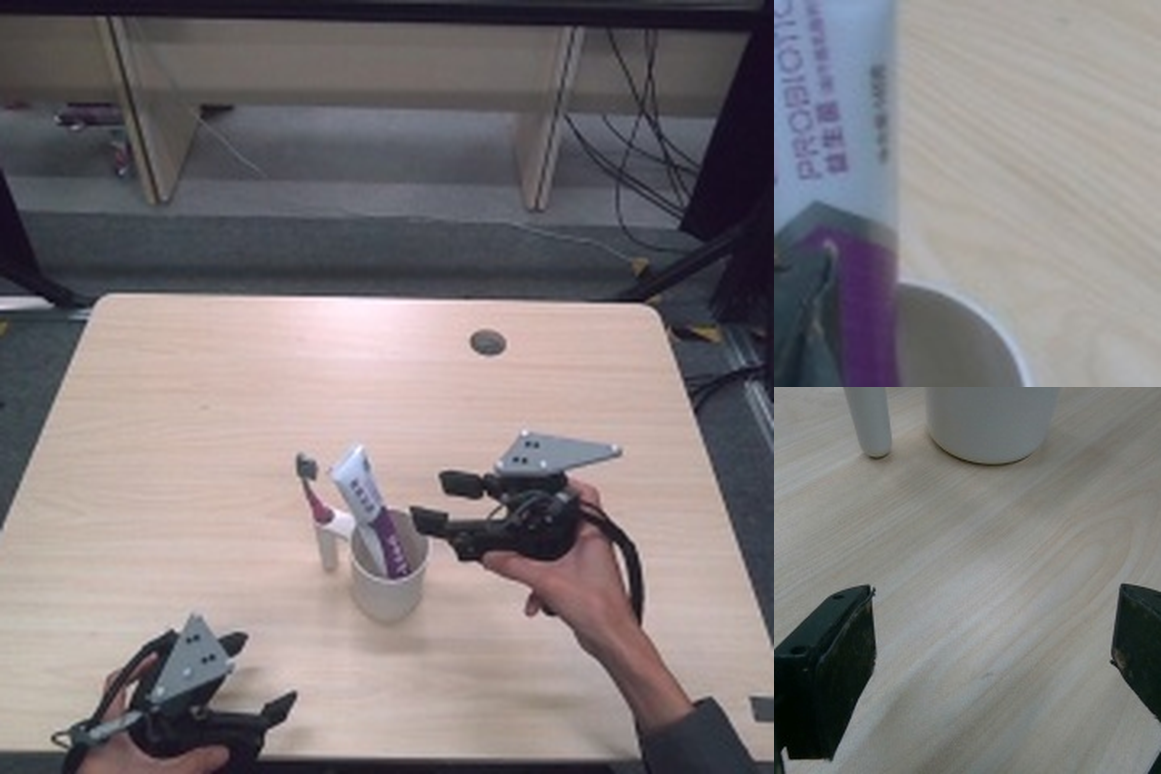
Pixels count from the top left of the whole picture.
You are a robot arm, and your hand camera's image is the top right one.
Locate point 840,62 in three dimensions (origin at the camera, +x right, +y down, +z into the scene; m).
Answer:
(-0.021, -0.021, 0.129)

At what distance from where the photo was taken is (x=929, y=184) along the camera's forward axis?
0.353 metres

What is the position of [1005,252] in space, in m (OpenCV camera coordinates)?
(0.015, 0.024, 0.312)

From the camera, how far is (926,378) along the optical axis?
177 millimetres

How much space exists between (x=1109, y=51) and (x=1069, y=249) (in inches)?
5.79

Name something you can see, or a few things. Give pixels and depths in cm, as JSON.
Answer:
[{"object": "tube", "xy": [786, 51], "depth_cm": 12.8}]

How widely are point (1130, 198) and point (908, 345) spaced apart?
0.572 ft

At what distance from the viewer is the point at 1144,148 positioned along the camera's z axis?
0.350 m

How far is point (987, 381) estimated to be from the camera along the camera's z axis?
16.6 centimetres

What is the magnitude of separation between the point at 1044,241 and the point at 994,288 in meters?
0.031

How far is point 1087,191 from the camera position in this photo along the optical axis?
1.091 feet

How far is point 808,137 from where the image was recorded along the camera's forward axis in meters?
0.130

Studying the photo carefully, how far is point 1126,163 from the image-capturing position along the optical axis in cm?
34.3

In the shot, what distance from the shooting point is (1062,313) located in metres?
0.283

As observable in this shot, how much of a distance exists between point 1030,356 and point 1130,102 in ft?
0.515
